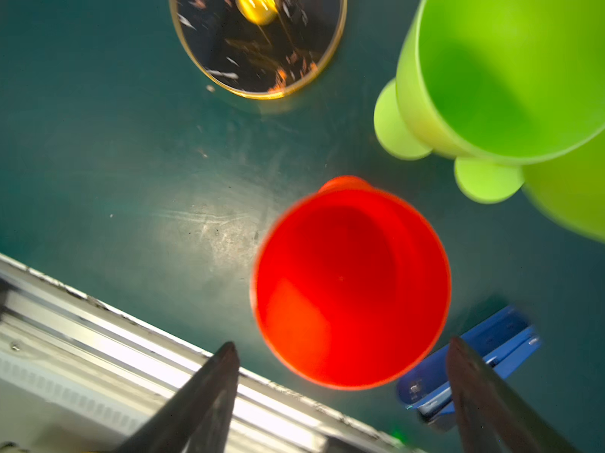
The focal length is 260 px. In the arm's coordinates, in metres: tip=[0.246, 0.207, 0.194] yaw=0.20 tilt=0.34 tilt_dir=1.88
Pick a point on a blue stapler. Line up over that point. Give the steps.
Blue stapler: pixel (505, 338)
Where the gripper would land: (341, 234)
Error right in the image ≈ 0.166 m
Error up in the image ≈ -0.096 m
Image right, in the arm's axes = (cos(yaw), sin(yaw)) = (cos(0.20), sin(0.20)) = (0.980, 0.199)
Image up, in the arm's axes = (-sin(yaw), cos(yaw)) = (-0.199, 0.980)
Move = error right × image right + error up × image up = 0.166 × (0.980, 0.199) + (-0.096) × (-0.199, 0.980) = (0.182, -0.061) m
Target = tip + move = (0.246, 0.207) + (0.182, -0.061) = (0.428, 0.146) m
Distance to move = √(0.182² + (-0.061)²) = 0.192 m
Already lined up (within 0.02 m)? 0.192 ≥ 0.02, so no
